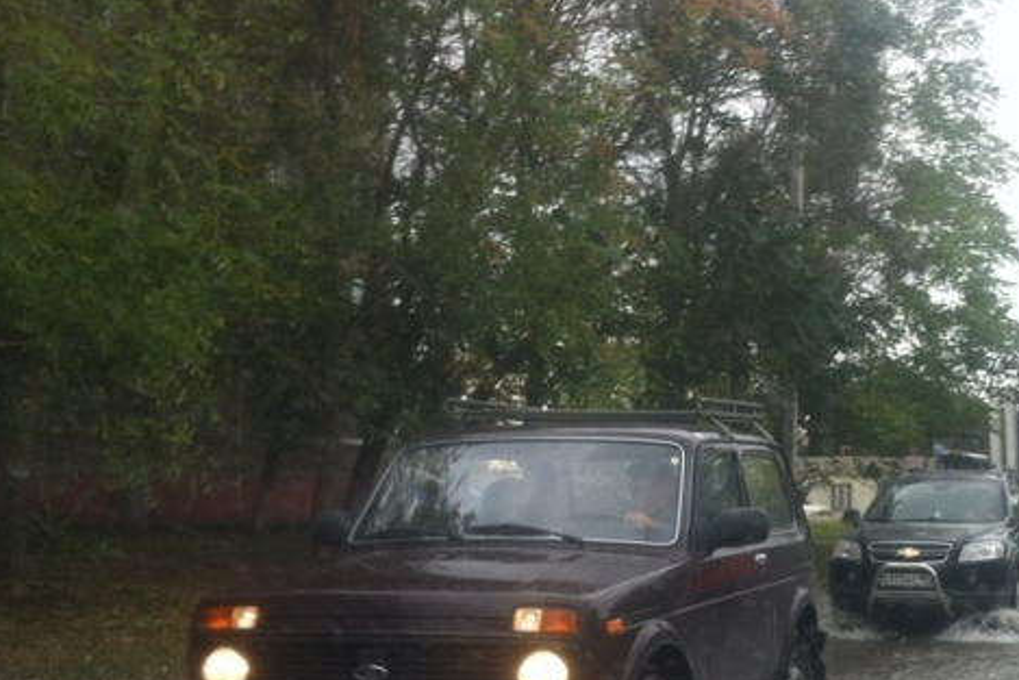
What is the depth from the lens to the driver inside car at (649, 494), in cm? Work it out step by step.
Edge pixels: (652, 459), (648, 540)
Physical size parallel to the image plane ≈ 39.5 cm
Size in the image = √((652 - 648)² + (540 - 459)²) = 81 px
Focal length ≈ 1770 px
Depth = focal length · physical size / size in the image = 1770 · 39.5 / 81 = 863.1 cm
